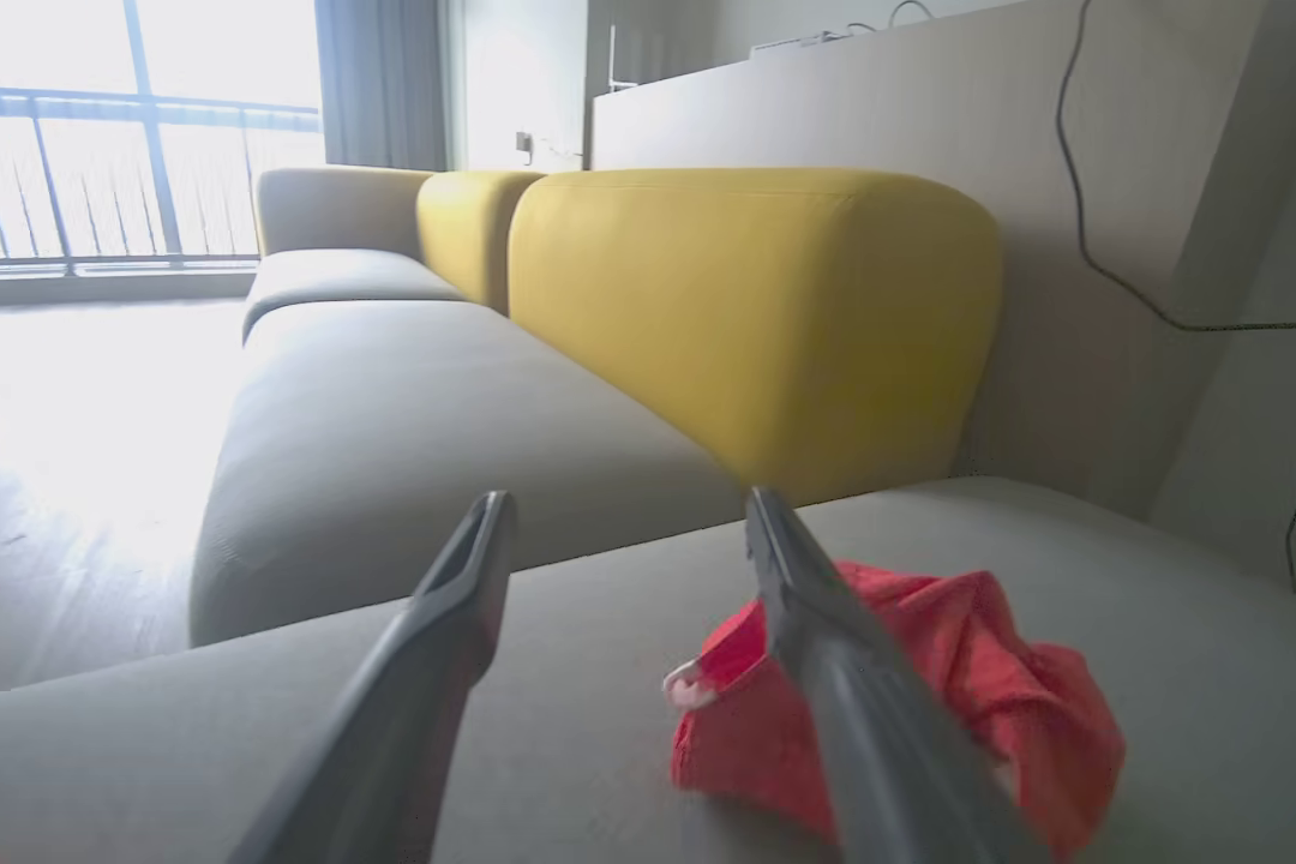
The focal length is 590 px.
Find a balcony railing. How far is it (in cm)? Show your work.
Location: (63, 181)
Edge pixels: (83, 268), (91, 92)
Apparent size = √((91 - 83)² + (268 - 92)²) = 176 px
Real size ≈ 78.2 cm
Depth = focal length · real size / apparent size = 590 · 78.2 / 176 = 262.1 cm
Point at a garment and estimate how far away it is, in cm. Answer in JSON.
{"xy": [1017, 688], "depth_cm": 21.4}
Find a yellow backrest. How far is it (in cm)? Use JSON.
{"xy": [772, 295], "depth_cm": 65.9}
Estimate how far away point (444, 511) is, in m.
0.560
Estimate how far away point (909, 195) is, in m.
0.620
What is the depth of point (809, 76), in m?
0.963
